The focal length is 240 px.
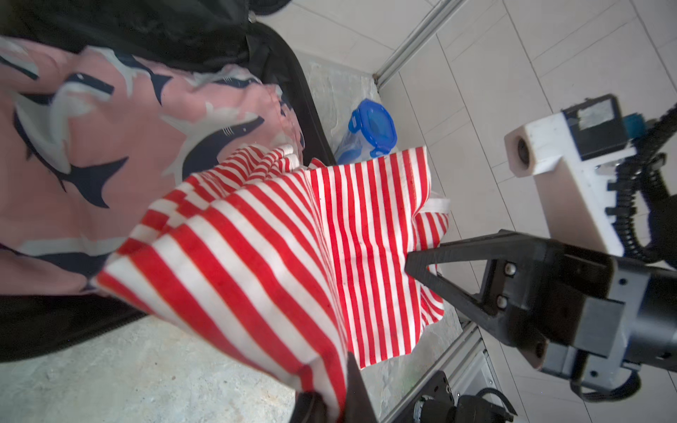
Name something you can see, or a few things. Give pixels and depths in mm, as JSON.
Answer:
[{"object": "blue-lidded container", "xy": [372, 128], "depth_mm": 368}, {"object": "pink shark-print garment", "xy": [109, 128], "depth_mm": 229}]

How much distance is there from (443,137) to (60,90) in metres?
0.713

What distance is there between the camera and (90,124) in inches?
8.65

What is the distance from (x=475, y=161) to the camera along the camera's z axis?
59.7 cm

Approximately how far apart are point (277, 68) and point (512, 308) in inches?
16.41

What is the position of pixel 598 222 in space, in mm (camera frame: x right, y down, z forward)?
(162, -1, 141)

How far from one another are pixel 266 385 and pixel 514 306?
0.305 metres

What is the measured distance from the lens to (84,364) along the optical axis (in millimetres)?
233

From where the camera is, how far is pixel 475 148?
23.41 inches

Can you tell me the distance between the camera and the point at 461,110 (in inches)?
23.70

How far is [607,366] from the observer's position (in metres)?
0.128

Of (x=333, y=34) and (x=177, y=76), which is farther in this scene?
(x=333, y=34)

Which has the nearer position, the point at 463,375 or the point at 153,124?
the point at 153,124

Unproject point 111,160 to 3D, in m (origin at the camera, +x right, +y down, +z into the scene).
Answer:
(-0.208, -0.058, 0.227)

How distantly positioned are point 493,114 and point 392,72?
30.7cm

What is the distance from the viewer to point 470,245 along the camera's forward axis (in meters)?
0.175

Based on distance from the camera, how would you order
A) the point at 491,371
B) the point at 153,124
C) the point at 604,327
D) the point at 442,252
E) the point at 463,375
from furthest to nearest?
the point at 491,371
the point at 463,375
the point at 153,124
the point at 442,252
the point at 604,327

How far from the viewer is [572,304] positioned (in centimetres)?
13.6
